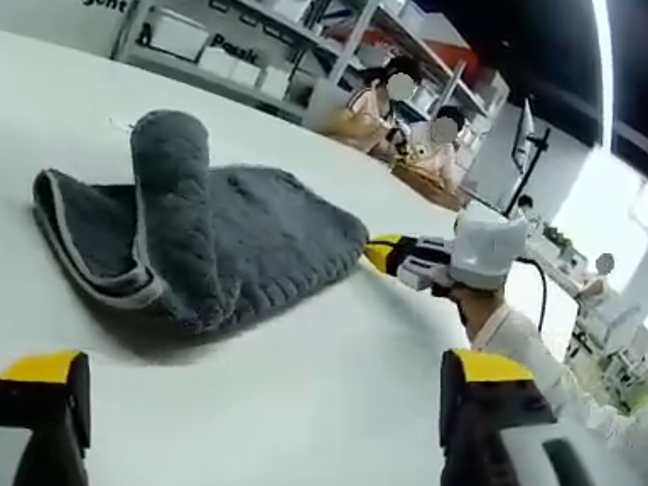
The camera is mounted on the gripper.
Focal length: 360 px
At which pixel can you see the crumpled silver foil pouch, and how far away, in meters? Can't see any crumpled silver foil pouch.
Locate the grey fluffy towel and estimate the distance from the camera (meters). (205, 237), 0.221 metres
